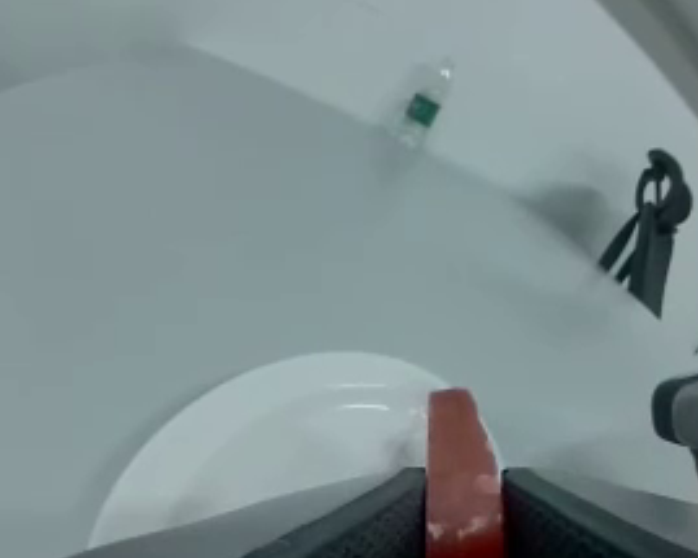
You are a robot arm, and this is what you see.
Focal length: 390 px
<question>Looking at this photo, what's the depth of the spot at x=182, y=154? Use meters. Answer in JSON.</question>
<answer>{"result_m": 0.328}</answer>
<question>How far into the scene is the spot at x=195, y=263, counting from the camera? Use meters. Answer in JSON.</question>
<answer>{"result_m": 0.221}</answer>
<question>Guess how far the spot at x=478, y=81 is from the lens. Use meters. Answer in JSON.</question>
<answer>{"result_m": 0.851}</answer>
